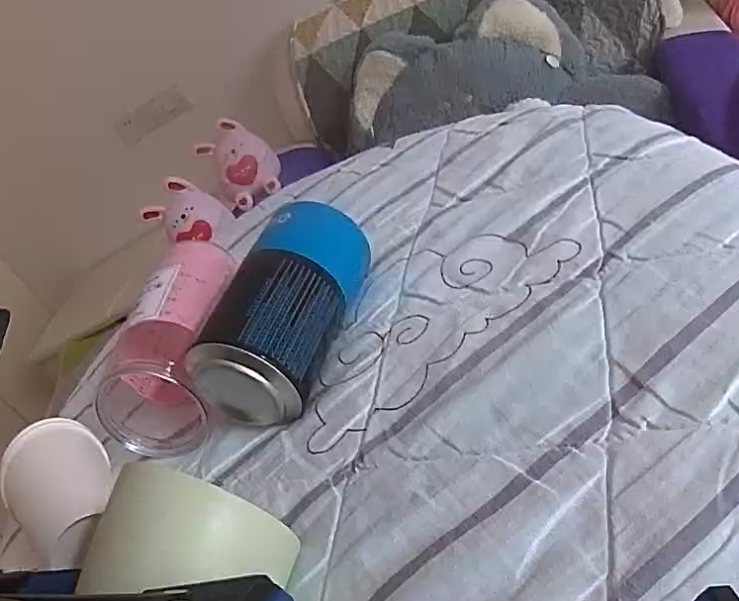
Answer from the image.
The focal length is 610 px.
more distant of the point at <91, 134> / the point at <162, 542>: the point at <91, 134>
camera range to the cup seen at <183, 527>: 18.5 centimeters
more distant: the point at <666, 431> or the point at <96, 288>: the point at <96, 288>
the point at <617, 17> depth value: 87.8 centimeters
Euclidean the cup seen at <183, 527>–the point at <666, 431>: 16.5 centimeters
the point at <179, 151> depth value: 155.4 centimeters
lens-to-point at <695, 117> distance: 63.2 centimeters
